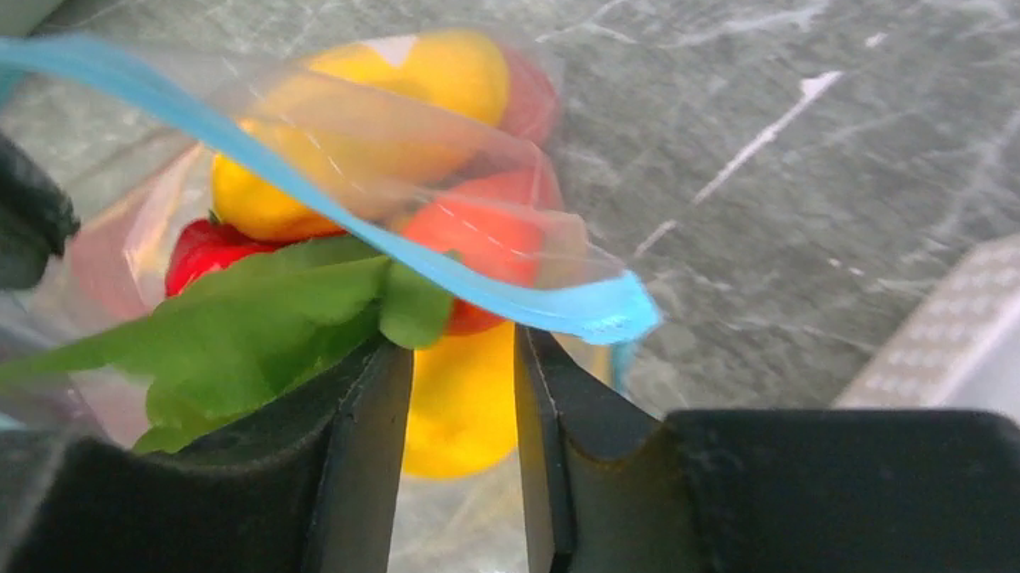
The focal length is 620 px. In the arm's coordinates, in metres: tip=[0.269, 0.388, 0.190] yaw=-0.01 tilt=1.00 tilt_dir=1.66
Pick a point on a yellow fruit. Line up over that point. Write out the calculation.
Yellow fruit: pixel (444, 389)
Going straight down, the gripper lands at: (463, 328)
Offset right in the picture ≈ -0.016 m
Offset up in the picture ≈ -0.019 m
Picture right, in the arm's axes = (cos(yaw), sin(yaw)) = (cos(-0.01), sin(-0.01)) = (1.000, -0.010)
Picture up, in the arm's axes = (-sin(yaw), cos(yaw)) = (0.010, 1.000)
Move = offset right × picture right + offset up × picture up = -0.016 × (1.000, -0.010) + (-0.019) × (0.010, 1.000) = (-0.016, -0.019) m
Target = tip + move = (0.269, 0.388) + (-0.016, -0.019) = (0.253, 0.369) m
Distance to move = √((-0.016)² + (-0.019)²) = 0.025 m
Lined up before the move (within 0.02 m)? 0.025 ≥ 0.02, so no
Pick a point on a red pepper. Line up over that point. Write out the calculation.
Red pepper: pixel (212, 246)
Going straight down, the gripper lands at: (463, 328)
Offset right in the picture ≈ -0.087 m
Offset up in the picture ≈ 0.025 m
Picture right, in the arm's axes = (cos(yaw), sin(yaw)) = (cos(-0.01), sin(-0.01)) = (1.000, -0.010)
Picture up, in the arm's axes = (-sin(yaw), cos(yaw)) = (0.010, 1.000)
Move = offset right × picture right + offset up × picture up = -0.087 × (1.000, -0.010) + 0.025 × (0.010, 1.000) = (-0.087, 0.026) m
Target = tip + move = (0.269, 0.388) + (-0.087, 0.026) = (0.182, 0.414) m
Distance to move = √((-0.087)² + 0.026²) = 0.091 m
Lined up before the move (within 0.02 m)? 0.091 ≥ 0.02, so no
